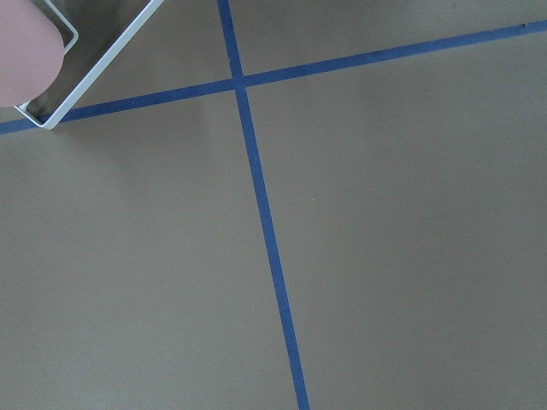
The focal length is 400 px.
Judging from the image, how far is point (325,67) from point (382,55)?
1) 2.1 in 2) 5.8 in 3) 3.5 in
1
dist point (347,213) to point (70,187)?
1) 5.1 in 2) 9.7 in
2
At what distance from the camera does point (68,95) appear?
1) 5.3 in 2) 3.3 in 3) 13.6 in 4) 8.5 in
3
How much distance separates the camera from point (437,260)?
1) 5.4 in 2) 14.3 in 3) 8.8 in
2
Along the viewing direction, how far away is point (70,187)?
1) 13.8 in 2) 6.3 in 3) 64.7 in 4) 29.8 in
1
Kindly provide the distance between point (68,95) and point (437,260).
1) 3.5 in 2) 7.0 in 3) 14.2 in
3
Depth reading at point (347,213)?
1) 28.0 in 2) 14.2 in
2
